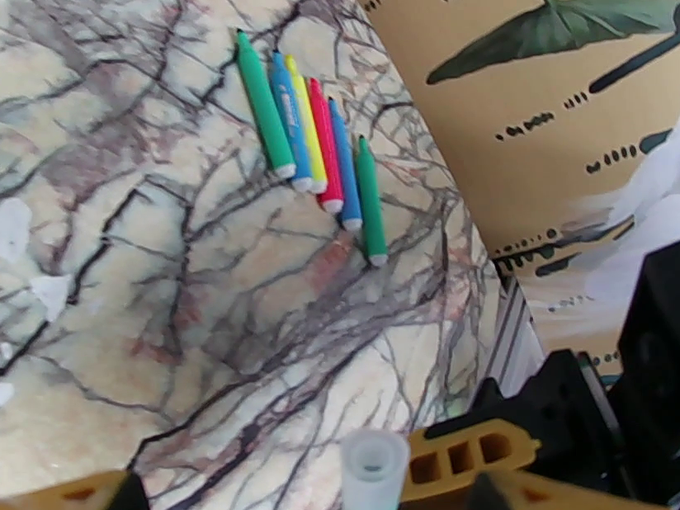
Q1. To line the pen cap located at (375, 456) up vertically with the green pen located at (253, 75) in the picture, must the pen cap located at (375, 456) slide to the left?
A1. yes

Q2. Suppose the green pen located at (253, 75) stays put and the pen cap located at (375, 456) gets nudged away from it. Seen from the camera, does the pen cap located at (375, 456) slide right or left?
A2. right

